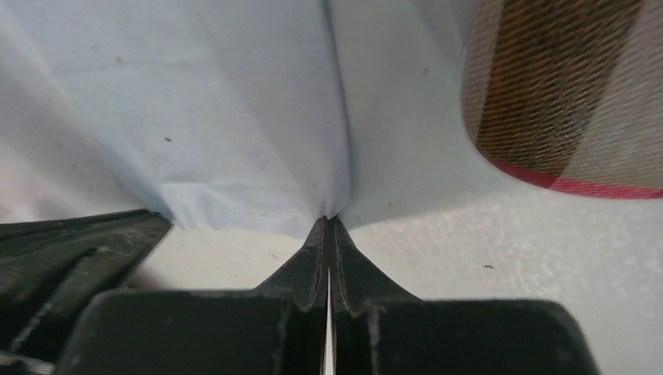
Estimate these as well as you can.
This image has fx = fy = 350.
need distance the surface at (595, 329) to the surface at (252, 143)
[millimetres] 157 millimetres
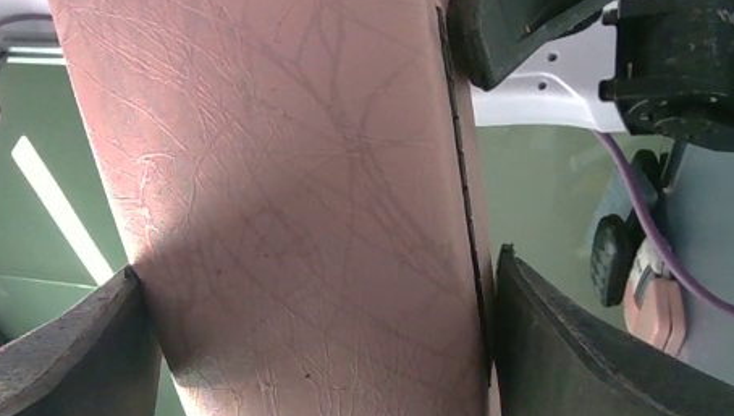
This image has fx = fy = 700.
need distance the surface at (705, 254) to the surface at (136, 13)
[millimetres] 729 millimetres
